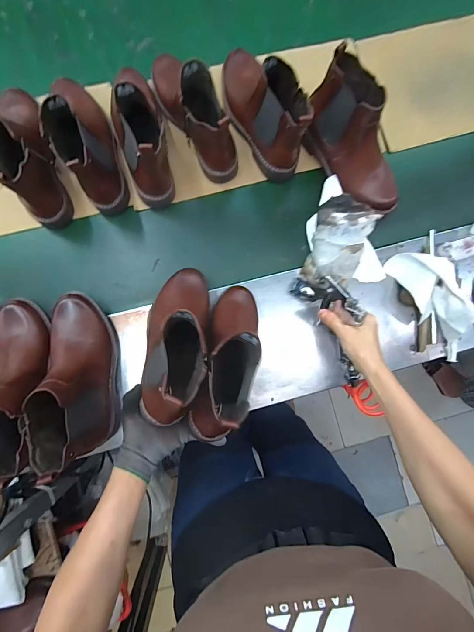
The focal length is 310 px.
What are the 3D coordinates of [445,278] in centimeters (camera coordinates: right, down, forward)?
(35.8, -6.4, 53.9)

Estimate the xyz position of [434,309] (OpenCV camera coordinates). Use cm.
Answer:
(36.1, -1.2, 57.3)

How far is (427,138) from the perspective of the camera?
674 mm

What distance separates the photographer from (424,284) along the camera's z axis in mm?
556

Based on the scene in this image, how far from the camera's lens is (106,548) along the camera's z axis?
0.372 m

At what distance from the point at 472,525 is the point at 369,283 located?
0.390m

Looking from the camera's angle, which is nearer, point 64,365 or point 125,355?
point 64,365

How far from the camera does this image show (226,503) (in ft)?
1.492

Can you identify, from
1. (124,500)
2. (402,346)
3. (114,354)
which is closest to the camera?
(124,500)

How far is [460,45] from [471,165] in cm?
25.7

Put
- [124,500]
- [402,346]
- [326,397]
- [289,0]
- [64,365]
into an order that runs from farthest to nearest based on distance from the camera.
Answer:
[326,397], [289,0], [402,346], [64,365], [124,500]

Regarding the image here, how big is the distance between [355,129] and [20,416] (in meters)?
0.677

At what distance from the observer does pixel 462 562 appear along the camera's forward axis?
0.320m

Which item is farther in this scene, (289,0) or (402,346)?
(289,0)

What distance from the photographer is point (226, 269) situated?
0.624 metres

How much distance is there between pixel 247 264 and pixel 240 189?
15.3cm

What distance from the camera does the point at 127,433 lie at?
0.449 meters

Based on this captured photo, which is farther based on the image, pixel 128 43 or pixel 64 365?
pixel 128 43

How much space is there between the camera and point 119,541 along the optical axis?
38.7cm

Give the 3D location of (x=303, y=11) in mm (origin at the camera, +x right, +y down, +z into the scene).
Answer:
(147, -677, 697)

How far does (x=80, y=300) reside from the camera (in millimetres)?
527

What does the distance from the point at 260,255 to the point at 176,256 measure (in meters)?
0.166

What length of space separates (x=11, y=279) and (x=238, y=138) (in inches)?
19.97
